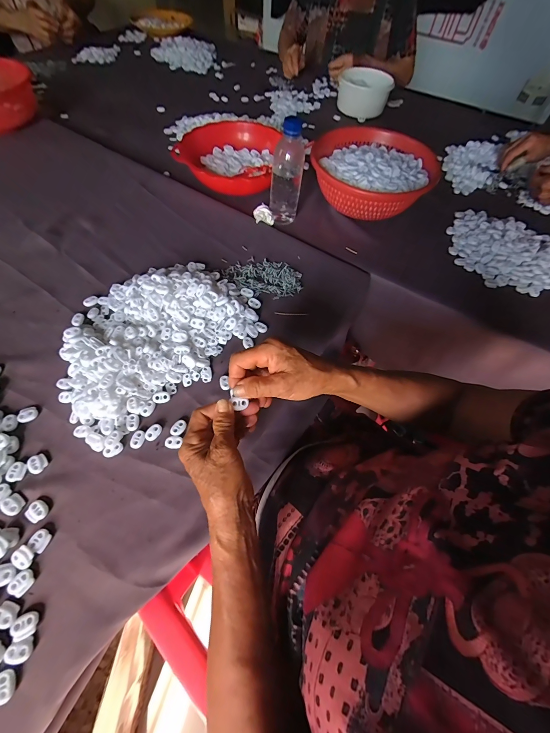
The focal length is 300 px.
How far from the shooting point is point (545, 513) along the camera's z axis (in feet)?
0.59

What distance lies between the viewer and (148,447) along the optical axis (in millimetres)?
373

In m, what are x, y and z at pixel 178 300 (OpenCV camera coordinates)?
(-0.150, -0.102, 0.464)

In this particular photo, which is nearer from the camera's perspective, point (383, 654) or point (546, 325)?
point (383, 654)

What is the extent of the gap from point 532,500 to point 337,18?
4.854ft

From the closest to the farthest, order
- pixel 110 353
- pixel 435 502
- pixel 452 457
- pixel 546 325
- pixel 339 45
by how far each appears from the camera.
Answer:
pixel 435 502, pixel 452 457, pixel 110 353, pixel 546 325, pixel 339 45

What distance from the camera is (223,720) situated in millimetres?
223

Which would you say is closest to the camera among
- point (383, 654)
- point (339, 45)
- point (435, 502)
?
point (383, 654)

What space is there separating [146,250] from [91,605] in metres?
0.53

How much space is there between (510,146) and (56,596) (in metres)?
1.19

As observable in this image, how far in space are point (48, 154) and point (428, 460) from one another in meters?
0.96

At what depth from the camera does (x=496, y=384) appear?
1.895 ft

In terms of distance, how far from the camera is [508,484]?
213 millimetres

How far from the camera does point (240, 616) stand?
24.6 centimetres

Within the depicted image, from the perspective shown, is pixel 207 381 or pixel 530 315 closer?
pixel 207 381

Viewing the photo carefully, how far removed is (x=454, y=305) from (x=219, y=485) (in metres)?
0.52

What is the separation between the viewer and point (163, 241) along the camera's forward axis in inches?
22.19

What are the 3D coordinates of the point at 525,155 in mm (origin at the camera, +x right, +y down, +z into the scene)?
(611, -513, 724)

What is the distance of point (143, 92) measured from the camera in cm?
90.6

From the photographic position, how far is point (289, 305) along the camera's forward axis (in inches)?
19.76

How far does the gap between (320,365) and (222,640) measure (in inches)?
9.85

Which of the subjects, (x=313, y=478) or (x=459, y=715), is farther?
(x=313, y=478)

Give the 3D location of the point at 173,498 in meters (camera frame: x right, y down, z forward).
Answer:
(-0.118, 0.154, 0.346)
